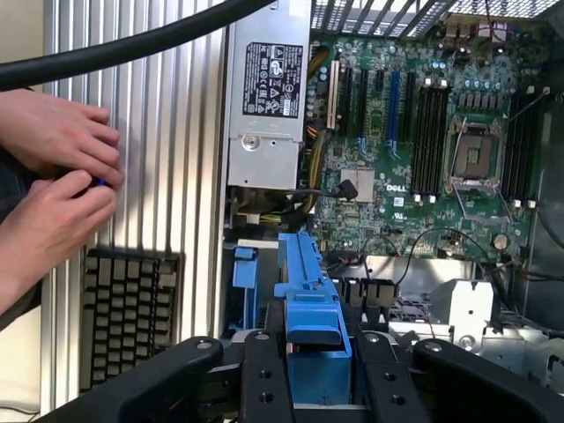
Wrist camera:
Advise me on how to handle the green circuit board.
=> Turn off and unplug the power, ground yourself, and hold the board only by its edges.
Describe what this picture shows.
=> An open Dell computer with its green circuit board exposed sits beside a ridged metal surface, where a person's hands rest near a dark keyboard, with black and blue gripper parts in the foreground.
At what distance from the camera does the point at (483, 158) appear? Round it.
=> ~46 cm
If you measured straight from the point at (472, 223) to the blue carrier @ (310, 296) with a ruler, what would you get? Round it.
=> ~43 cm
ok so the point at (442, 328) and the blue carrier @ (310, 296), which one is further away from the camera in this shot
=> the point at (442, 328)
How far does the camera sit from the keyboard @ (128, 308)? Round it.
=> ~47 cm
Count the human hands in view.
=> Two hands.
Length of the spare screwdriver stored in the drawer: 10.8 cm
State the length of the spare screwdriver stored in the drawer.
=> The spare screwdriver is 10.8 cm long.
